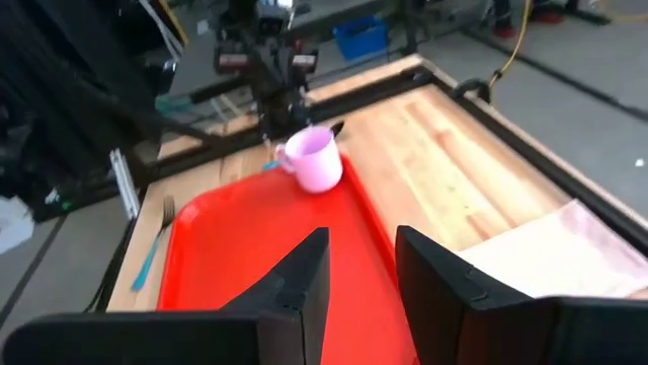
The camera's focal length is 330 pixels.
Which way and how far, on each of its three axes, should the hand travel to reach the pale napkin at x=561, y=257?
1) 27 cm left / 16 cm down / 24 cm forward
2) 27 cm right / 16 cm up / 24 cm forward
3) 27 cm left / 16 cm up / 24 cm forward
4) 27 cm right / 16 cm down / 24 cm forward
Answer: 4) 27 cm right / 16 cm down / 24 cm forward
